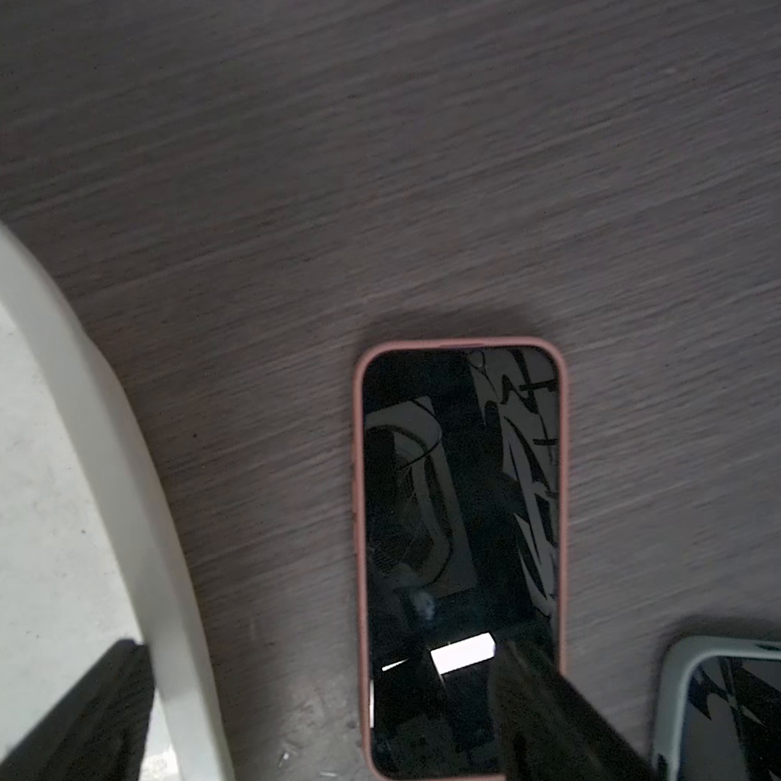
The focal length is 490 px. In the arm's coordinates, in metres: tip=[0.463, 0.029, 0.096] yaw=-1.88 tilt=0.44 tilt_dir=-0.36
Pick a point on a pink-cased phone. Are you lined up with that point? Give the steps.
Pink-cased phone: at (474, 341)
Spot straight below the gripper: (337, 527)
Error right in the picture ≈ 0.046 m
Error up in the picture ≈ 0.063 m
Picture right, in the arm's axes = (cos(yaw), sin(yaw)) = (cos(-1.88), sin(-1.88)) = (-0.304, -0.953)
Picture up, in the arm's axes = (-sin(yaw), cos(yaw)) = (0.953, -0.304)
Move = error right × picture right + error up × picture up = 0.046 × (-0.304, -0.953) + 0.063 × (0.953, -0.304) = (0.046, -0.063) m
Goal = tip + move = (0.463, 0.029) + (0.046, -0.063) = (0.509, -0.034) m
Length of the move = √(0.046² + (-0.063)²) = 0.078 m
Lined up (within 0.02 m)? 0.078 ≥ 0.02, so no
